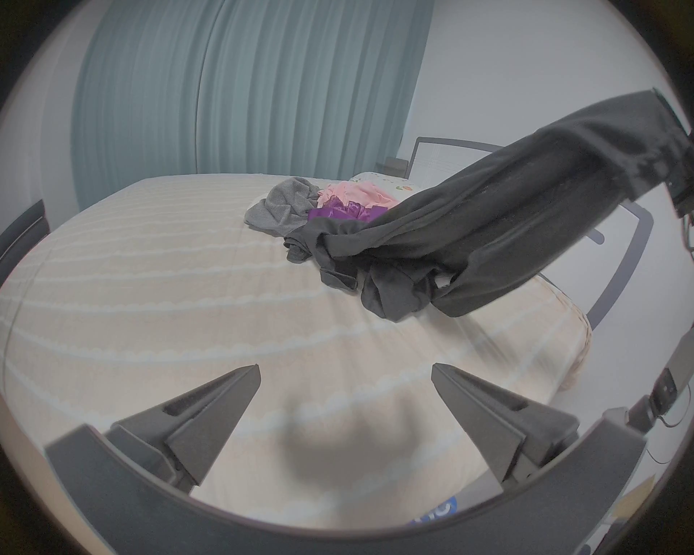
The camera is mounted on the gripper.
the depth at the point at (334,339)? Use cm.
It's about 21.1cm away.

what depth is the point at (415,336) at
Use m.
0.235m.

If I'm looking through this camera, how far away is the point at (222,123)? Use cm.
Around 98.4cm.

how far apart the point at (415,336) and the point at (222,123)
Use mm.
It comes to 1767mm.

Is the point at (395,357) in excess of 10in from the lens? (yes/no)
No.

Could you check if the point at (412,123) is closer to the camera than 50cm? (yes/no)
No.

